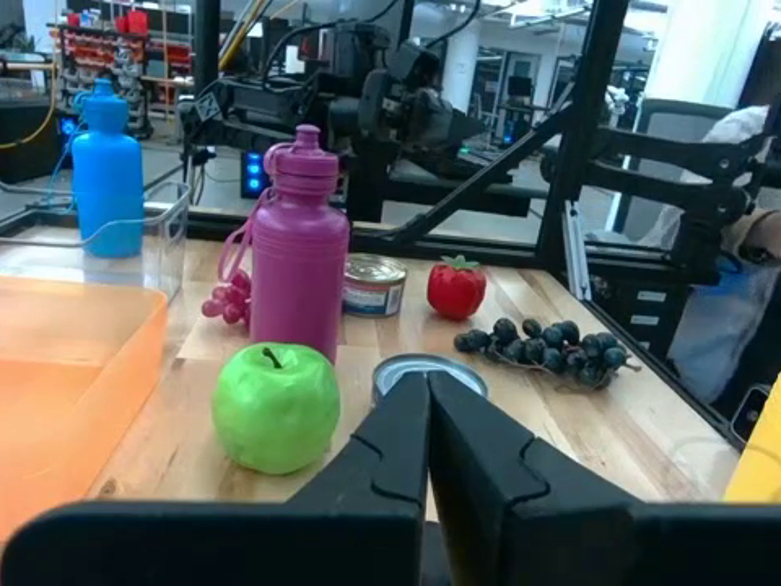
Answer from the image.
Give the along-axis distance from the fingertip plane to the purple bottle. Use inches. approx. 11.1 inches
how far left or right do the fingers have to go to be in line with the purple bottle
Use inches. 2.7 inches to the left
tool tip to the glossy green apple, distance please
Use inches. approx. 8.1 inches
